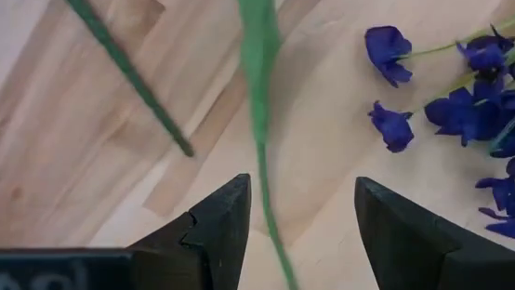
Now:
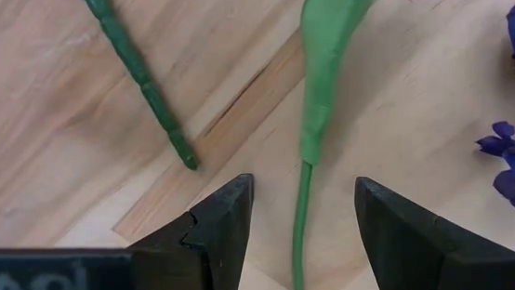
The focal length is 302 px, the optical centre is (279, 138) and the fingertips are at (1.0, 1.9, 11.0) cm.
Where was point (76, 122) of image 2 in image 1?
[115, 137]
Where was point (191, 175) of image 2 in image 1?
[190, 161]
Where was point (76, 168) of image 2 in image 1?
[117, 166]
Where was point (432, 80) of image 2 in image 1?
[331, 80]
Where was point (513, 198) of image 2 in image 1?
[387, 145]
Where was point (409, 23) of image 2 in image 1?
[309, 49]
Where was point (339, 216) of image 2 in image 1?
[292, 178]
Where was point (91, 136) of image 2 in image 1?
[125, 144]
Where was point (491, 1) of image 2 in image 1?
[355, 29]
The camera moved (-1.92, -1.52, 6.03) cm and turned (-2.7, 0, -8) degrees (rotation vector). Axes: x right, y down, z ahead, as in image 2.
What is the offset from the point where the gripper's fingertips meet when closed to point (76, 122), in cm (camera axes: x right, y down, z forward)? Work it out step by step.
Match in image 1: (115, 137)
Lens distortion: small
With the camera's turn undone = (115, 137) rotated by (2.7, 0, 8) degrees = (117, 100)
Parallax in x = 117 - 76 = 41 px
Pixels from centre = 117 - 279 = -162 px
Depth = (focal length * move right - pixels from centre * move ahead) / parallax = (302 * (-1.92) - (-162) * 6.03) / 41 = (-579.84 - (-976.86)) / 41 = 397.02 / 41 = 9.7 cm
Right of the camera = (x - centre x) * depth / focal length = (76 - 279) * 9.7 / 302 = -6.5 cm
Down from the camera = (y - centre y) * depth / focal length = (122 - 138) * 9.7 / 302 = -0.5 cm
From the fingertips = (right, down, depth) - fingertips = (-6.5, -0.5, 9.7) - (1.0, 1.9, 11.0) = (-7.5, -2.4, -1.3) cm
Between the fingers? no
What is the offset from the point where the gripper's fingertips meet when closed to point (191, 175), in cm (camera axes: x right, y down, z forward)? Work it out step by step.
Match in image 1: (190, 161)
Lens distortion: small
With the camera's turn undone = (190, 161) rotated by (2.7, 0, 8) degrees = (189, 134)
Parallax in y = 134 - 175 = -41 px
Pixels from centre = 134 - 138 = -4 px
Depth = (focal length * move down - pixels from centre * move ahead) / parallax = (302 * (-1.52) - (-4) * 6.03) / (-41) = (-459.04 - (-24.12)) / (-41) = -434.92 / (-41) = 10.6 cm
Right of the camera = (x - centre x) * depth / focal length = (191 - 279) * 10.6 / 302 = -3.1 cm
Down from the camera = (y - centre y) * depth / focal length = (175 - 138) * 10.6 / 302 = 1.3 cm
From the fingertips = (right, down, depth) - fingertips = (-3.1, 1.3, 10.6) - (1.0, 1.9, 11.0) = (-4.1, -0.6, -0.4) cm
Between the fingers? maybe
